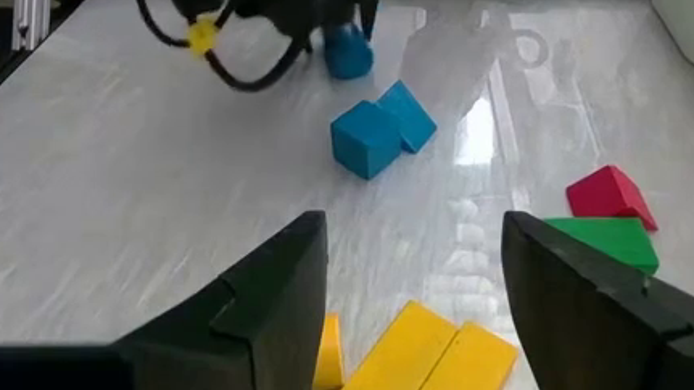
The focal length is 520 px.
From the middle of the image, which direction, right or left, should a sideways sweep go so that it reaches the border having never met the red block at x=606, y=195?
=> Left.
If the camera wanted to lean toward the red block at x=606, y=195, which way would it lean, right or left?
=> Right.
